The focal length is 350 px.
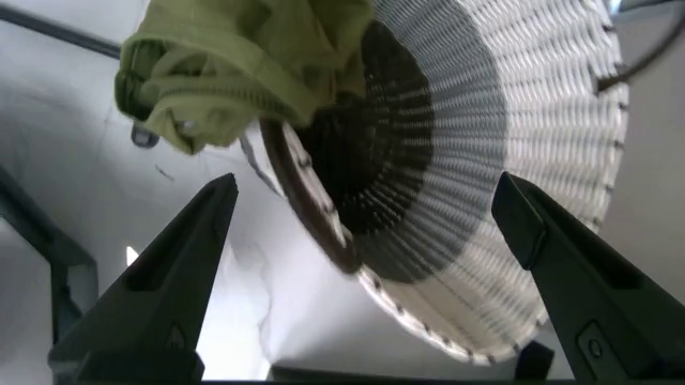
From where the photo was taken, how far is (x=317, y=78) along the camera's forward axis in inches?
6.66

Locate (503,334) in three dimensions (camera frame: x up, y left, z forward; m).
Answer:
(-0.161, -0.186, 0.387)

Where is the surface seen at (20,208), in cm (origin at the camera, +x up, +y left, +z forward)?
(-2.6, 49.7, 53.6)

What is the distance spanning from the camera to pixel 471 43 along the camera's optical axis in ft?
1.463

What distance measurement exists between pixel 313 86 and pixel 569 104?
344 mm

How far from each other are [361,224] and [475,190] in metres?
0.223

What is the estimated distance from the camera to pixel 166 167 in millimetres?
617

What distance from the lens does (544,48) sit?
14.59 inches

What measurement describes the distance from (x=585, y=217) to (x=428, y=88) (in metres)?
0.322

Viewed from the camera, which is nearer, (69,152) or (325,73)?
(325,73)

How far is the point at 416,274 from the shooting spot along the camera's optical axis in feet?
1.666

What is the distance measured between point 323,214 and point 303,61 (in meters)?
0.079

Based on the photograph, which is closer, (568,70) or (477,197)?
(568,70)

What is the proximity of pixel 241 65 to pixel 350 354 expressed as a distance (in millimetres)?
813

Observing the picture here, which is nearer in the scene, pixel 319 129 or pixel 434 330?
pixel 434 330

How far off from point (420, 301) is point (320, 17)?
14.30 inches

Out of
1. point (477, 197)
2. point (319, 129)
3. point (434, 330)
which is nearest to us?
point (434, 330)

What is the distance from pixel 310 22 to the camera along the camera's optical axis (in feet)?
0.521

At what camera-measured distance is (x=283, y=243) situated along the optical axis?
72.3cm

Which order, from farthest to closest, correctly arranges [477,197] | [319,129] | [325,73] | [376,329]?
[376,329], [319,129], [477,197], [325,73]

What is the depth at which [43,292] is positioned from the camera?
572 mm

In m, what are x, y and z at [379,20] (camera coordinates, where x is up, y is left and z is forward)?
(0.271, -0.064, 0.547)

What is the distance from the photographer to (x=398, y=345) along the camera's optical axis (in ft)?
2.909
